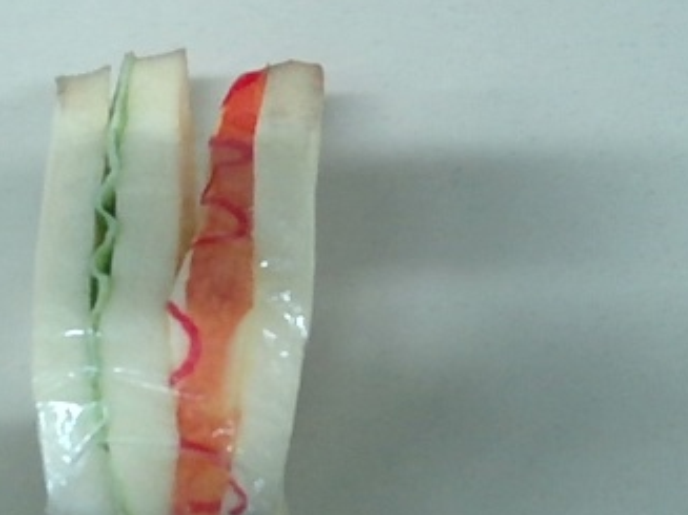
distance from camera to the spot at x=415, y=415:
22.7 centimeters
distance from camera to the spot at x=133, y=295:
13.0 centimeters
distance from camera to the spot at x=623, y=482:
24.3 centimeters
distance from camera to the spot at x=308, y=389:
22.0 centimeters
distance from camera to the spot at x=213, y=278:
13.4 centimeters
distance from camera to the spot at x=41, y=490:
21.6 centimeters
